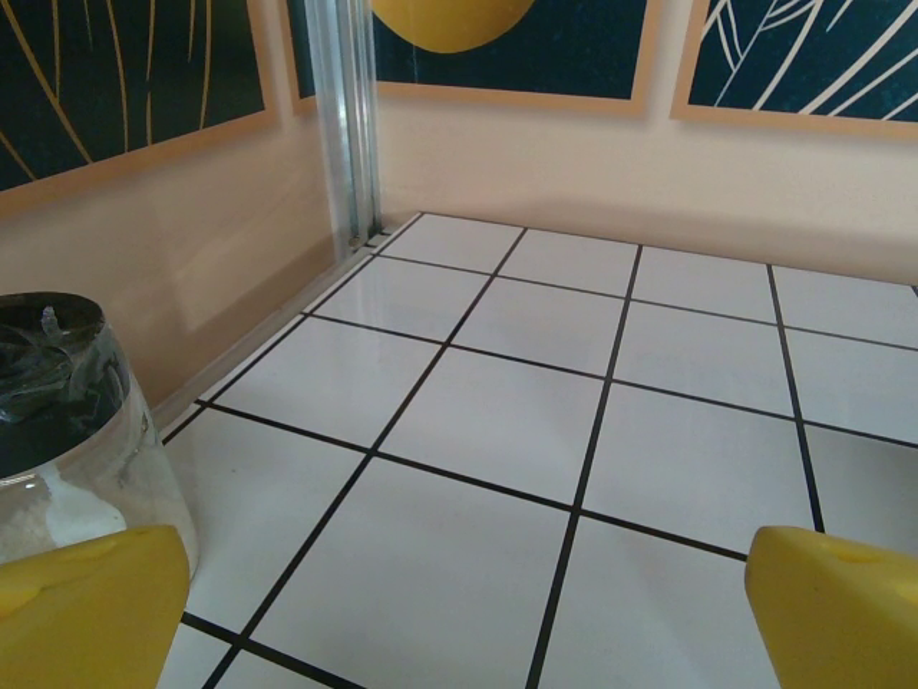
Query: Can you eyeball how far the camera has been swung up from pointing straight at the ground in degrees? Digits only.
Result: 56
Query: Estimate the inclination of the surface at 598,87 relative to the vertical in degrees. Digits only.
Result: 2
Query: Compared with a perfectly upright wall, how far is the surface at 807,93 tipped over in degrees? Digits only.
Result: 3
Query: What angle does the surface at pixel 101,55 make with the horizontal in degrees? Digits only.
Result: 88
